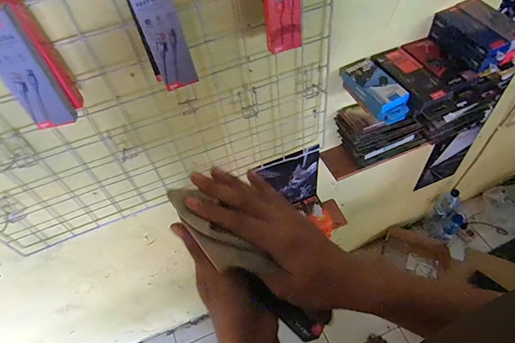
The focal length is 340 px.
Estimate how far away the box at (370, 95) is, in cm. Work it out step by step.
Endpoints: (346, 65), (405, 117)
True size ≈ 16.4 cm
Apparent size = sqrt((405 - 346)^2 + (117 - 65)^2) = 79 px
Depth = focal length * true size / apparent size = 340 * 16.4 / 79 = 70.6 cm
